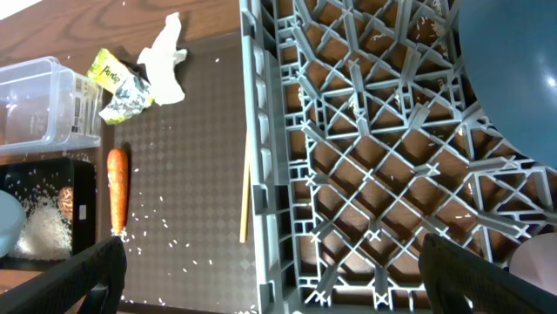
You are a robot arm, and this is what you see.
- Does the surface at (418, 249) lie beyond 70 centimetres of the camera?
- No
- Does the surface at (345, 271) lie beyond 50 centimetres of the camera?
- No
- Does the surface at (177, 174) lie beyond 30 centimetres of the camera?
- Yes
